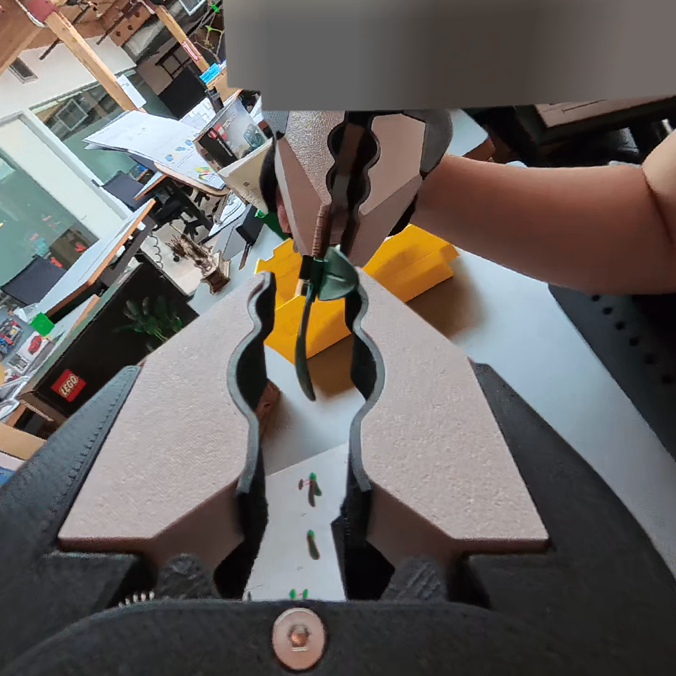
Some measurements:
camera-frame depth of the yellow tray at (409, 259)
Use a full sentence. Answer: The estimated depth of the yellow tray at (409, 259) from the camera is 588 mm.
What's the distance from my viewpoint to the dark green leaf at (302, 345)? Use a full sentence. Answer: Measured from the camera, the dark green leaf at (302, 345) is 166 mm away.
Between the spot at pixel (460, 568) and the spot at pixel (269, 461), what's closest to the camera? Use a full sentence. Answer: Comparing the spot at pixel (460, 568) and the spot at pixel (269, 461), the smaller distance from the camera belongs to the spot at pixel (460, 568).
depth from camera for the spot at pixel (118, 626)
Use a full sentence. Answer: The depth of the spot at pixel (118, 626) is 52 mm.
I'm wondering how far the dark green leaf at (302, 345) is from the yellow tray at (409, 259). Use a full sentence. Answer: The distance from the yellow tray at (409, 259) to the dark green leaf at (302, 345) is 446 mm.
